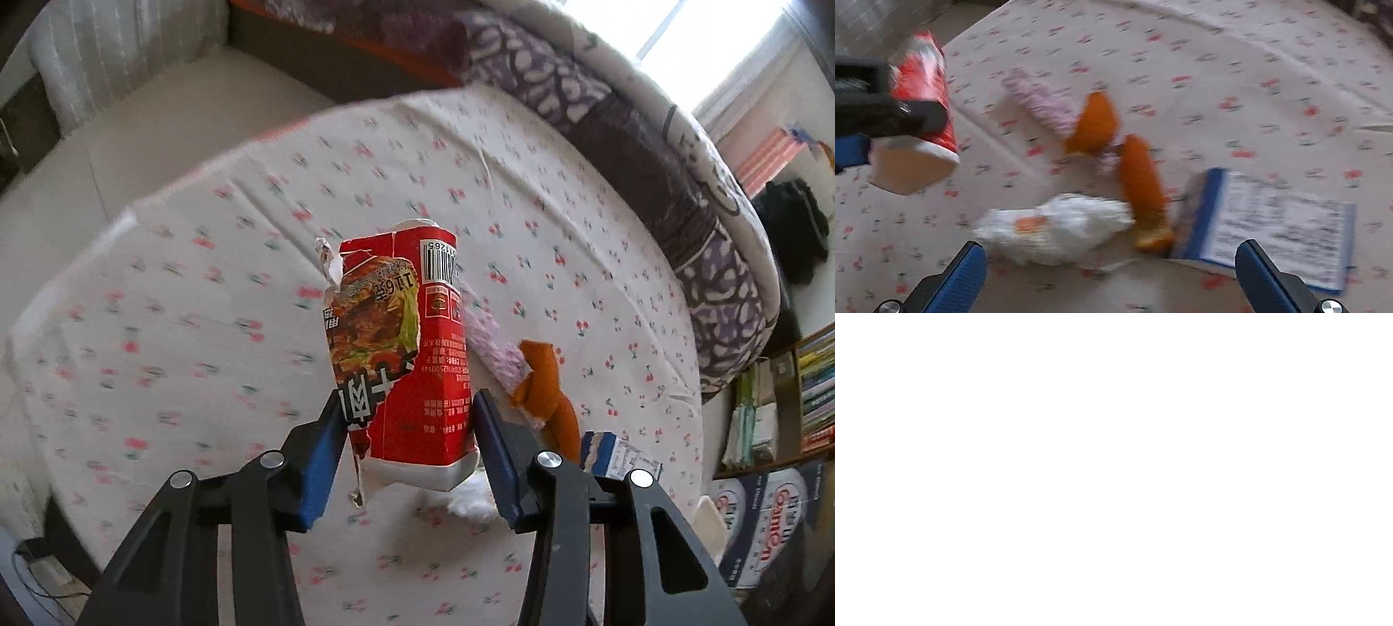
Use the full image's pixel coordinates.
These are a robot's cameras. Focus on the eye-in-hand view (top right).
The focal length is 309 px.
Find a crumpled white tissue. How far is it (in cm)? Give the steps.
Location: (1058, 228)
Endpoints: (1052, 265), (1053, 197)
Size in the image = √((1053 − 1052)² + (265 − 197)²) = 68 px
Physical size ≈ 3.8 cm
Depth = focal length × physical size / size in the image = 309 × 3.8 / 68 = 17.3 cm
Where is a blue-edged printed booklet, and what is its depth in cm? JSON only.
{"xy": [1268, 228], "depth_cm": 14.5}
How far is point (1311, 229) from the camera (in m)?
0.14
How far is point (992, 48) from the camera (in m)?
0.31
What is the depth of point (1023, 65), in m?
0.28
